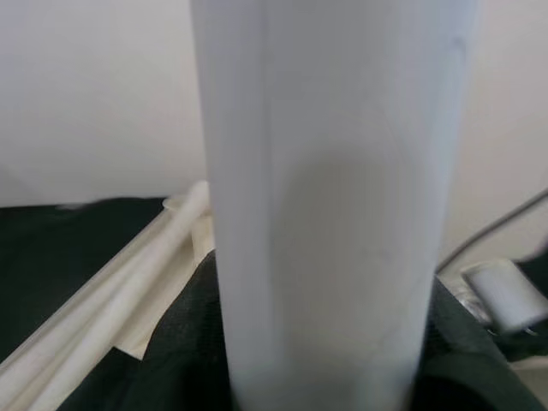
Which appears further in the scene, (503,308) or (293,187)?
(503,308)

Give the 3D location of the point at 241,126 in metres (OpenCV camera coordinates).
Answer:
(-0.005, -0.012, 0.052)

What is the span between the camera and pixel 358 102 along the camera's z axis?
0.153 ft

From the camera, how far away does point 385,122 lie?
0.161 feet

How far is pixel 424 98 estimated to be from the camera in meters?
0.051

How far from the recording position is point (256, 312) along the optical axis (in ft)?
0.197

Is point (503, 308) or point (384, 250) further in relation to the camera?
point (503, 308)

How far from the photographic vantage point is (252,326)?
6.1 centimetres

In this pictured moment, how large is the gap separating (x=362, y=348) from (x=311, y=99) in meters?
0.042

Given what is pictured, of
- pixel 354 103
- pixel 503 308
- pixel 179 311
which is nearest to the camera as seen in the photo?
pixel 354 103

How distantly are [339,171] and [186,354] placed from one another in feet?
0.135

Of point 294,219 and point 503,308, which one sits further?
point 503,308

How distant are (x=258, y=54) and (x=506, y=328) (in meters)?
0.282

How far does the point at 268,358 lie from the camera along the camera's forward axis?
60 mm

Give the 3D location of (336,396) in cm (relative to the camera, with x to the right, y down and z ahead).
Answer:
(1.0, 3.3, 6.0)

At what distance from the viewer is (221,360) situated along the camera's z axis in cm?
6.2

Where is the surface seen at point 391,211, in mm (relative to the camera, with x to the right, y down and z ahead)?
(18, 1, 54)

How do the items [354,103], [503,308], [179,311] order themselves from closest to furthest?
[354,103]
[179,311]
[503,308]

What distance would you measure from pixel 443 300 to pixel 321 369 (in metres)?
0.030

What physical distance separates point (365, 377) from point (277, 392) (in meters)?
0.015

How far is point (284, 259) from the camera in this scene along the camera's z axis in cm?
5.5

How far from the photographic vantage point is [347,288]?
5.6 centimetres

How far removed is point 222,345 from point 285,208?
2.9 cm
